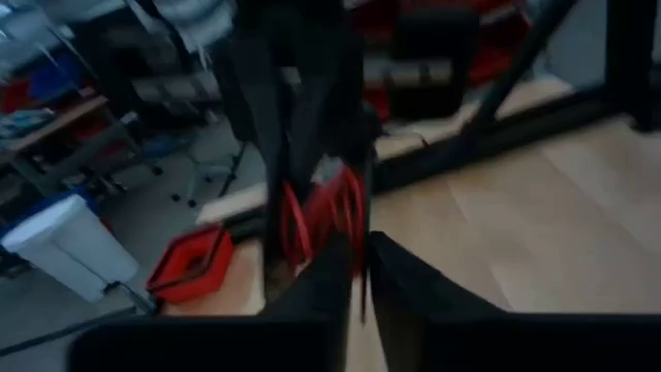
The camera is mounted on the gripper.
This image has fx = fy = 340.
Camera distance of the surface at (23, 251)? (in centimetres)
191.6 centimetres.
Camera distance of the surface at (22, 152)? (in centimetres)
266.8 centimetres.
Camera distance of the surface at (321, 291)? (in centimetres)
6.6 centimetres.
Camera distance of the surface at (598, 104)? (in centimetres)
45.7 centimetres.
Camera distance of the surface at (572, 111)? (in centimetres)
47.2 centimetres.
